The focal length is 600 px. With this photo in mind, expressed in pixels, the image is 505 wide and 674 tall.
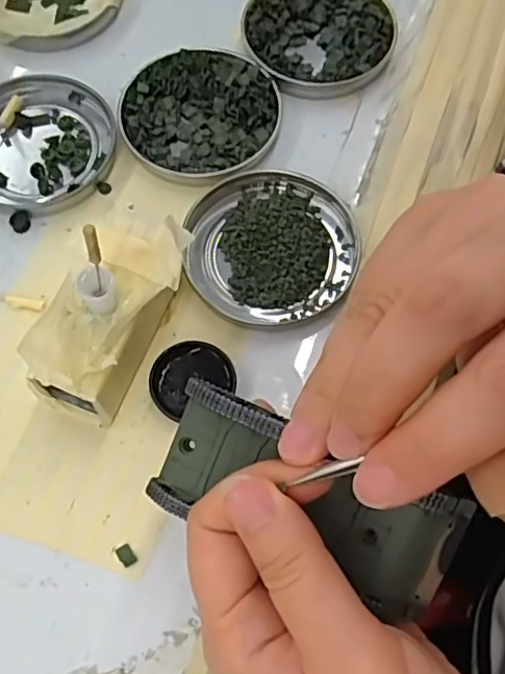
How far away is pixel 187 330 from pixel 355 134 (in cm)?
13.7

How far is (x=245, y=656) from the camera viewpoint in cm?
15.8

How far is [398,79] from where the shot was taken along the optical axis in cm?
32.9

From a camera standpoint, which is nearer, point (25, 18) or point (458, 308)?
point (458, 308)

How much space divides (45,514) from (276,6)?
0.285 meters

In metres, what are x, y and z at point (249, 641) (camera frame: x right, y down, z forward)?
(-0.001, 0.084, 0.160)

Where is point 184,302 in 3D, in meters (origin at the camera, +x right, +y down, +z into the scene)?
(-0.031, -0.015, 0.273)

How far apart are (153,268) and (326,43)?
0.176m

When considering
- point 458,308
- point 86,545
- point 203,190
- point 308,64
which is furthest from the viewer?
point 308,64

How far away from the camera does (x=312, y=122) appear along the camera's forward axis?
1.052 ft

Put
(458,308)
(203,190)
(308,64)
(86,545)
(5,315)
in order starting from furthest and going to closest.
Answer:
1. (308,64)
2. (203,190)
3. (5,315)
4. (86,545)
5. (458,308)

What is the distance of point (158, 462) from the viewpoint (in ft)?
0.801

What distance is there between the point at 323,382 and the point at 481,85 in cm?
22.7

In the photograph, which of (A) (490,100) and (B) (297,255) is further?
(A) (490,100)

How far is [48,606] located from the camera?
0.722 ft

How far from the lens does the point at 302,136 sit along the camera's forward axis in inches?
12.41

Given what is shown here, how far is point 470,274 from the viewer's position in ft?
0.447

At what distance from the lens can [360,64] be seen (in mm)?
324

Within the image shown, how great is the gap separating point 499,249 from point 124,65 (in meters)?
0.261

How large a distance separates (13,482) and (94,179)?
0.152 metres

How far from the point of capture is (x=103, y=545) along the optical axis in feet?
0.754

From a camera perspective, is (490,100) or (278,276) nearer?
(278,276)

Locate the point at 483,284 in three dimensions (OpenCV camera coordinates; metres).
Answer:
(0.050, -0.011, 0.135)
